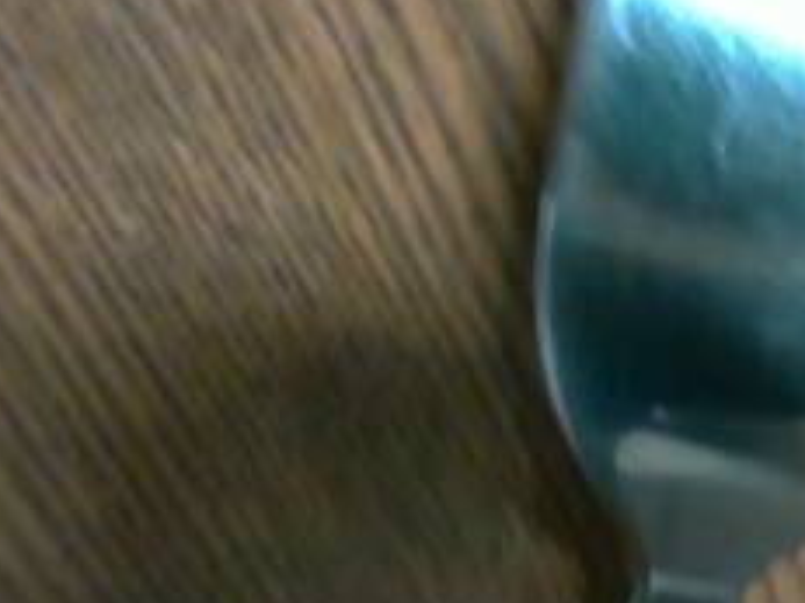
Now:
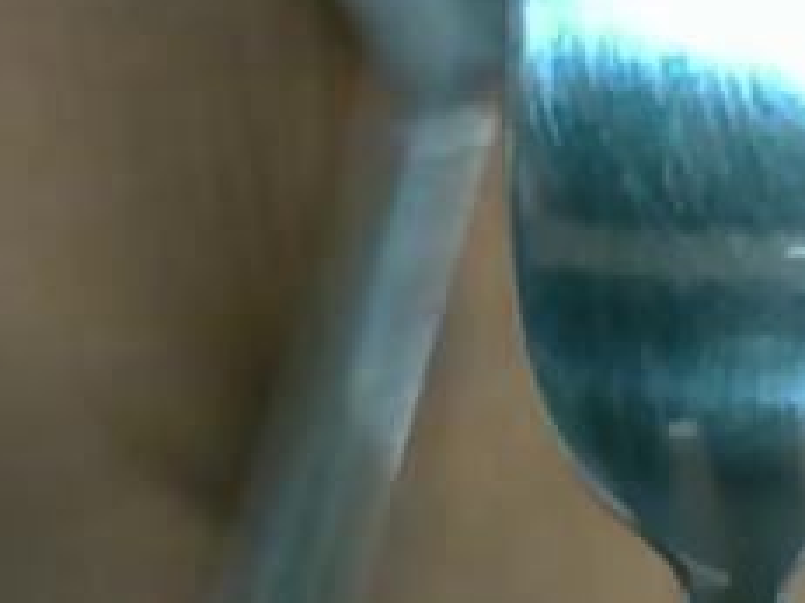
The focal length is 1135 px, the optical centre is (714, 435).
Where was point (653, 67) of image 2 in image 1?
moved
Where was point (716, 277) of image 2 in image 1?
moved
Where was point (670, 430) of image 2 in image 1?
moved
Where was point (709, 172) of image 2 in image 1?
moved
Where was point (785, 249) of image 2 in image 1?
moved
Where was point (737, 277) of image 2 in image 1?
moved
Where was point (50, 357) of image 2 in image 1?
out of view
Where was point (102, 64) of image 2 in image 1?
out of view
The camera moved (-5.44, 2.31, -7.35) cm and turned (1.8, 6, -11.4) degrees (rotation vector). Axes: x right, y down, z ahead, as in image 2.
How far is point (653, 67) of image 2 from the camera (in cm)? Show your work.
Match in image 1: it moved, so can't triangulate
Depth by eye ≈ 6.7 cm
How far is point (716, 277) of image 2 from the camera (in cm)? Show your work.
Match in image 1: it moved, so can't triangulate
Depth by eye ≈ 7.0 cm
